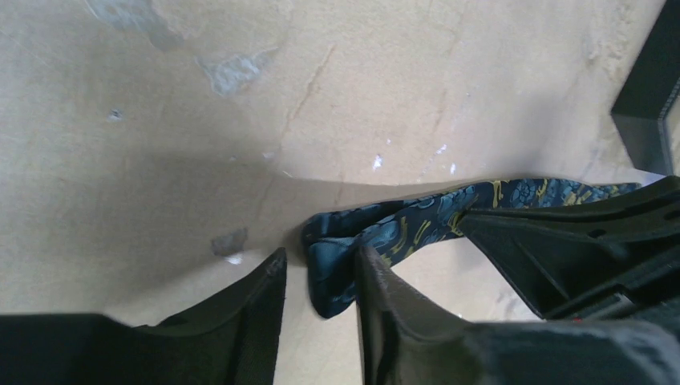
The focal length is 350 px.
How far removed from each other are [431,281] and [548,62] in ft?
0.617

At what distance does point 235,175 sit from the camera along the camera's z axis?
137mm

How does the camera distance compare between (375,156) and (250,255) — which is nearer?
(250,255)

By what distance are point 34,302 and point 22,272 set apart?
0.039 feet

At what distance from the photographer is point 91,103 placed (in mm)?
101

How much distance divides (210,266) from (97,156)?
6.0cm

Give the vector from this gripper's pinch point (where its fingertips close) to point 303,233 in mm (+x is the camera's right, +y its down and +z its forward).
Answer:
(-12, -7, 19)

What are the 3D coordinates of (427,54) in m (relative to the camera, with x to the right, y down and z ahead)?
(0.043, -0.073, 0.179)

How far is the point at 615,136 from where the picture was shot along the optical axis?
425 millimetres

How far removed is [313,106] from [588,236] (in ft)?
0.547

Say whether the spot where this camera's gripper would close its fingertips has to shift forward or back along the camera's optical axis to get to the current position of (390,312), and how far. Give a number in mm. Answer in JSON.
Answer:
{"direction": "back", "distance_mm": 68}

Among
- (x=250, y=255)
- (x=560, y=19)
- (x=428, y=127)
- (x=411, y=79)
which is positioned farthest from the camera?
(x=560, y=19)

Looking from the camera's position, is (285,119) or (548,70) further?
(548,70)

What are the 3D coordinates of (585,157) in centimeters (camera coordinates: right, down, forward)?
(27.1, -4.3, 38.5)

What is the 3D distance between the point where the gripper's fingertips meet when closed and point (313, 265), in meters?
0.017

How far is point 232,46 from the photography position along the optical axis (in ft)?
0.392

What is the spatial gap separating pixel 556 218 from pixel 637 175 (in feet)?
1.668

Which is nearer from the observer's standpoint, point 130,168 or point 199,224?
point 130,168

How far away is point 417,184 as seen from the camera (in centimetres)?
21.1

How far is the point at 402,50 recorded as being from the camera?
16.7 cm

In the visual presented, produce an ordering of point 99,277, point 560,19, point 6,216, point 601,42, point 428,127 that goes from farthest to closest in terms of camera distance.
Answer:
point 601,42
point 560,19
point 428,127
point 99,277
point 6,216

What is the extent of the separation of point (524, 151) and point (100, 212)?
0.950 feet

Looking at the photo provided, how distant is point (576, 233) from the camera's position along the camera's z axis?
0.194 m

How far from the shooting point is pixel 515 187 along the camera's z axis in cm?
28.4

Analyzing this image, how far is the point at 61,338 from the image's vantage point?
33mm

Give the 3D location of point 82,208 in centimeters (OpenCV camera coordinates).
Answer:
(-8.4, 0.4, 10.9)

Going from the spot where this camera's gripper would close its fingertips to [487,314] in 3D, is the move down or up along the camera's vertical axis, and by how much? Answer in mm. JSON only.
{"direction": "down", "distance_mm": 101}
